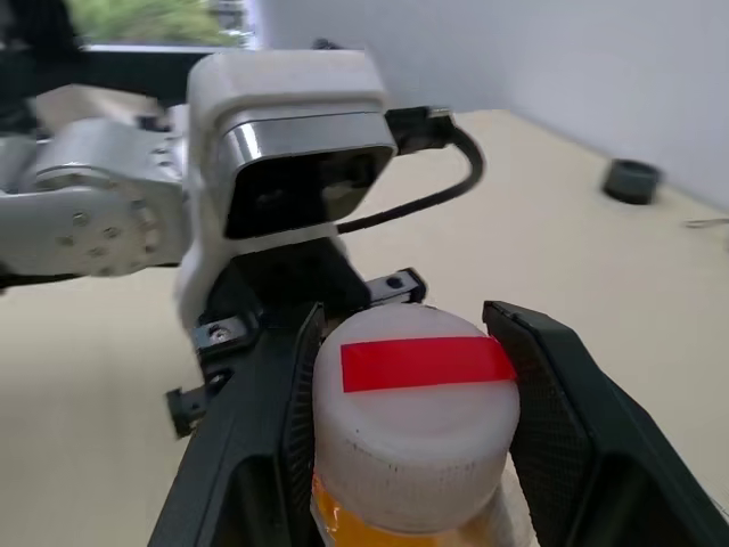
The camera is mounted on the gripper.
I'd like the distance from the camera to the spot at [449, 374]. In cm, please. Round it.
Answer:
8 centimetres
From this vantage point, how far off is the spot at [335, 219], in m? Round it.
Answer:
0.15 metres
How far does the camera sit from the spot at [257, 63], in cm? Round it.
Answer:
11 centimetres
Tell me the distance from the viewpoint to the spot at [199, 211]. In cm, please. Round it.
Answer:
14 centimetres
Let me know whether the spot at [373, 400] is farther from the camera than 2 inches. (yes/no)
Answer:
yes
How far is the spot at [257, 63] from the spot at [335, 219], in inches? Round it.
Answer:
2 inches
